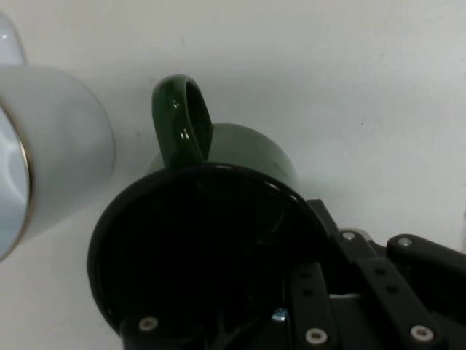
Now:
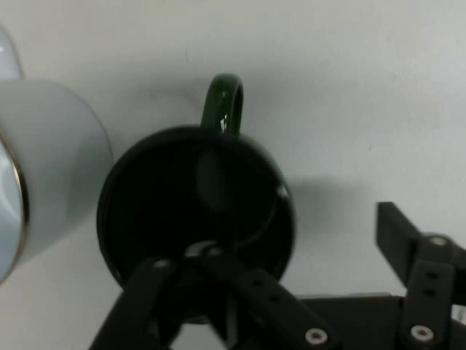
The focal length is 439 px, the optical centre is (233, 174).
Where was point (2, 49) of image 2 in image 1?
[5, 36]
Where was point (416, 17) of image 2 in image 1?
out of view
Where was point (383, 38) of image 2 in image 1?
[371, 16]
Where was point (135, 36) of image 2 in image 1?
[133, 21]
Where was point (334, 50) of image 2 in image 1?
[324, 30]
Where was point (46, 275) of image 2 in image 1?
[53, 256]
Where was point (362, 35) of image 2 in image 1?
[351, 14]
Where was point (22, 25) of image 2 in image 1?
[25, 14]
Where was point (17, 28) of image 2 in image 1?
[20, 17]
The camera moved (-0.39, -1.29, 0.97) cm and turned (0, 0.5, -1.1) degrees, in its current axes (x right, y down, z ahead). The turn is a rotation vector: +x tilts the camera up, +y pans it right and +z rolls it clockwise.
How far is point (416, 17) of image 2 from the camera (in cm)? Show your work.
In image 1: out of view, so can't triangulate
Depth by eye ≈ 22.6 cm
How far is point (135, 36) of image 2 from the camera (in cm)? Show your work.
In image 1: (133, 21)
Lens distortion: small
Without the rotation = (133, 21) rotated by (0, -0.5, 1.1) degrees = (132, 19)
Parallax in y = 19 - 36 = -17 px
Pixels from centre = 19 - 174 = -155 px
Depth = (focal length × move down - pixels from centre × move ahead) / parallax = (439 × (-1.29) - (-155) × 0.97) / (-17) = (-566.31 - (-150.35)) / (-17) = -415.96 / (-17) = 24.5 cm
